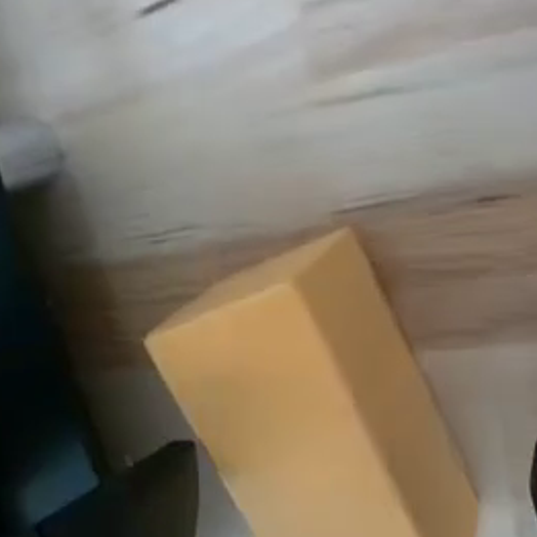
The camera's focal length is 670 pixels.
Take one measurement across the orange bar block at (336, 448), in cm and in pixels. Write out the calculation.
Real size ≈ 4.0 cm
Opposite edges: (234, 500), (434, 400)
Apparent size = √((434 − 234)² + (500 − 400)²) = 224 px
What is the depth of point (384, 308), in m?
0.115
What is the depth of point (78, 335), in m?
0.145
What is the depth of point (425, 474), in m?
0.110
